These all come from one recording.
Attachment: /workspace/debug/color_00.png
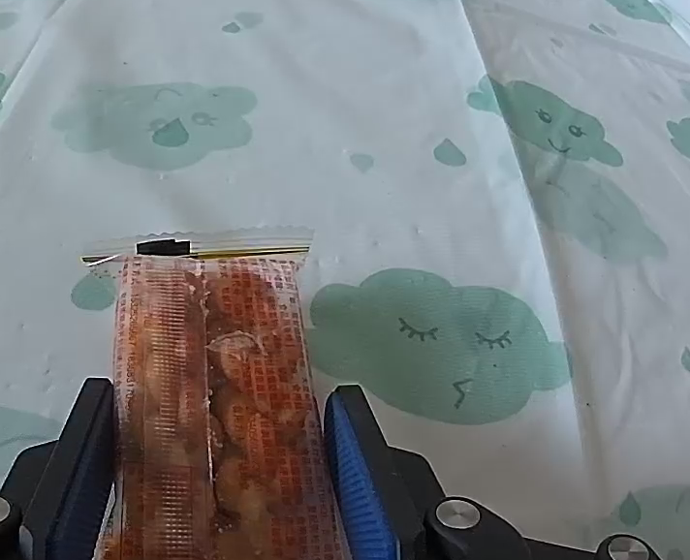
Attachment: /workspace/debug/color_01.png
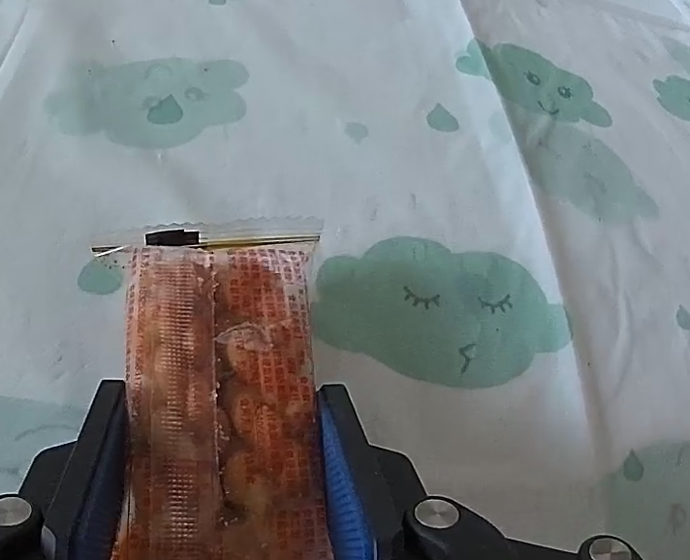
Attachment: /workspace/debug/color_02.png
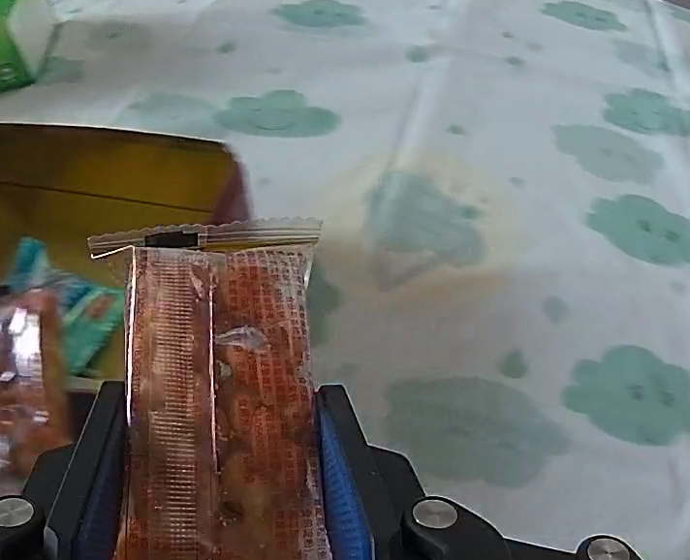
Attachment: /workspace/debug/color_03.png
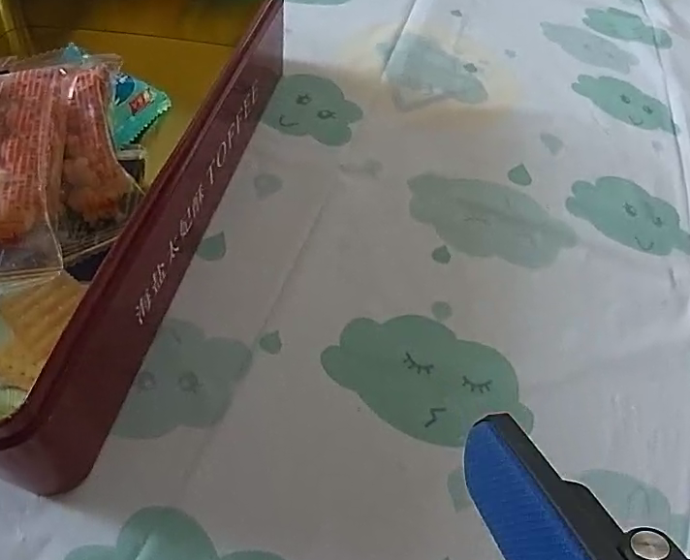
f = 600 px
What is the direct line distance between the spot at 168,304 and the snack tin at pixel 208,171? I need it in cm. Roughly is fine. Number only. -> 5
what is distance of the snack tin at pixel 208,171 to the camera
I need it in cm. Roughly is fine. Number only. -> 20
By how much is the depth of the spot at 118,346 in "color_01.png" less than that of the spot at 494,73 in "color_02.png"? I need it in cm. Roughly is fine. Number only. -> 22
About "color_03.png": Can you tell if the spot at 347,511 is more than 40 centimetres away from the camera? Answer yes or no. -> no
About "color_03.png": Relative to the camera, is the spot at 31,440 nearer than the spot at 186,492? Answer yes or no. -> yes
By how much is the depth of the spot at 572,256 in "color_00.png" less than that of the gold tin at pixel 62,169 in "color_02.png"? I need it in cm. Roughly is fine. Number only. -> 9
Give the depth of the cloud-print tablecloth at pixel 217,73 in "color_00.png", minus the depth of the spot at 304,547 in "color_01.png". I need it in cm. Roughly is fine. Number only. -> 10
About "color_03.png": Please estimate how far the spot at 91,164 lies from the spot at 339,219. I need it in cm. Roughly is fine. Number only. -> 10
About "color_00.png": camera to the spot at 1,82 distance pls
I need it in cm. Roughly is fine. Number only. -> 18
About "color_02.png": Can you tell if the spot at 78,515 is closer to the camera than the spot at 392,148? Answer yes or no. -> yes
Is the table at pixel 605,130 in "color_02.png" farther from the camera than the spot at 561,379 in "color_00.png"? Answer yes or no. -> yes
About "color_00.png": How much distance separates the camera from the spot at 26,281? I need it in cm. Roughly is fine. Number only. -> 14
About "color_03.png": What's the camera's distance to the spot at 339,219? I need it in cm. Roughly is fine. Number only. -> 23
